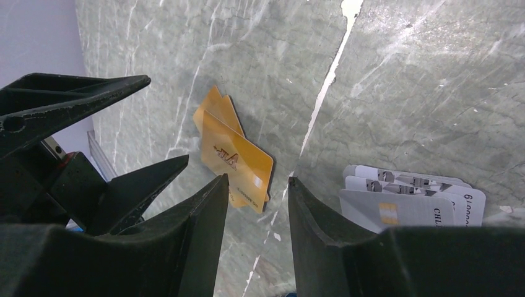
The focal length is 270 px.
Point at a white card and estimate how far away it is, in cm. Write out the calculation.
Location: (377, 210)
Opposite edges: (341, 210), (453, 218)
Apparent span = sqrt((453 - 341)^2 + (218 - 210)^2) = 112 px
Physical span: about 5.3 cm
Depth = focal length * physical span / apparent span = 270 * 5.3 / 112 = 12.8 cm
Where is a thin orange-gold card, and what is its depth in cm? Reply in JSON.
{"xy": [232, 156], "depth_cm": 21.9}
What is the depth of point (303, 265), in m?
0.08
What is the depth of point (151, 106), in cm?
32.1
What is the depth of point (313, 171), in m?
0.17
